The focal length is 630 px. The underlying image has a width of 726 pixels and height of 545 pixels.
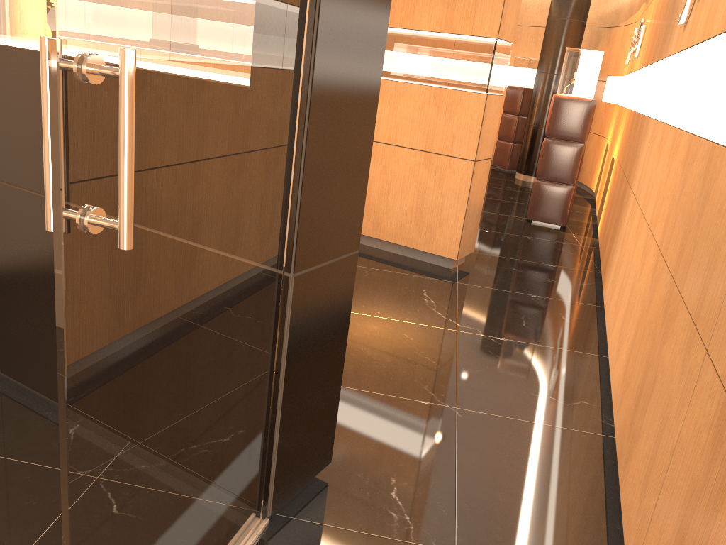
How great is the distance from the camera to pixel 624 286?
12.3ft

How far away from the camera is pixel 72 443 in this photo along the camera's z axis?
3.72ft

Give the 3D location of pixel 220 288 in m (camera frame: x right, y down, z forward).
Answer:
(-0.35, 0.04, 1.53)

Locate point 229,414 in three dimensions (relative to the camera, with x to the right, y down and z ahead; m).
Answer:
(-0.37, 0.39, 1.73)

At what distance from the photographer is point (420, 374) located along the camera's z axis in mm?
3424

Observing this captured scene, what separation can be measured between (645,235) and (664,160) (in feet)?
1.32

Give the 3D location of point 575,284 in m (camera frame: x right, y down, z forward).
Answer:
(1.82, 0.10, 5.39)

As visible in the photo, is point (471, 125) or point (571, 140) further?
point (571, 140)

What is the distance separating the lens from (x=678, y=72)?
359cm

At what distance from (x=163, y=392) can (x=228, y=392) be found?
0.33 metres

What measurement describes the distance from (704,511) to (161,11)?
1.55m

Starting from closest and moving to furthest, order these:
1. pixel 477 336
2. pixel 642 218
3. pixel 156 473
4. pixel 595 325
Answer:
pixel 156 473 < pixel 642 218 < pixel 477 336 < pixel 595 325

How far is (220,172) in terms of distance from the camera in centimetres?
141

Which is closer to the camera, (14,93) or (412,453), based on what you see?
(14,93)

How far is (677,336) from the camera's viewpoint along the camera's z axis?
82.7 inches

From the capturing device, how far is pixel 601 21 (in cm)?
1044

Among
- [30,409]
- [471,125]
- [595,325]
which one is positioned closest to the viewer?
[30,409]

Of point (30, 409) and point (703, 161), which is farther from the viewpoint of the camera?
point (30, 409)

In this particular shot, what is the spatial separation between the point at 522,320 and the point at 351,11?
3.06 meters

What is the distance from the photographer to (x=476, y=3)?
186 inches

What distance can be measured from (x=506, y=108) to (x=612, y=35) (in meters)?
2.13

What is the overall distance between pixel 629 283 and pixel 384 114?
2578mm

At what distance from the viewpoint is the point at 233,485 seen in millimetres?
1870
